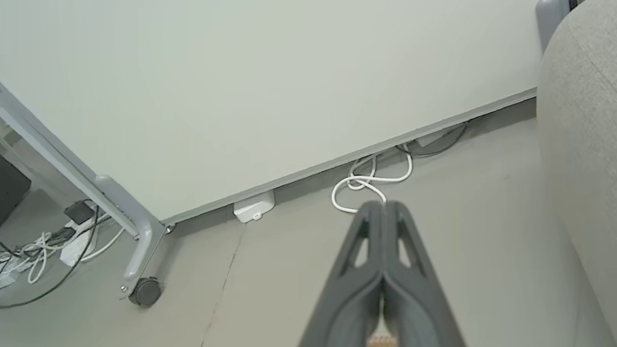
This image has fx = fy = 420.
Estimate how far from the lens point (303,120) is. 82.1 cm
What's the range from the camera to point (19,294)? 131.5 cm
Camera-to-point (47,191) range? 197.2 cm
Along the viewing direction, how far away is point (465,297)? 57.1 cm
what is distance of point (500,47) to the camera 67.8 cm
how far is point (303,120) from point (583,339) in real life 59.6 cm
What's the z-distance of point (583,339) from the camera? 44.2 cm
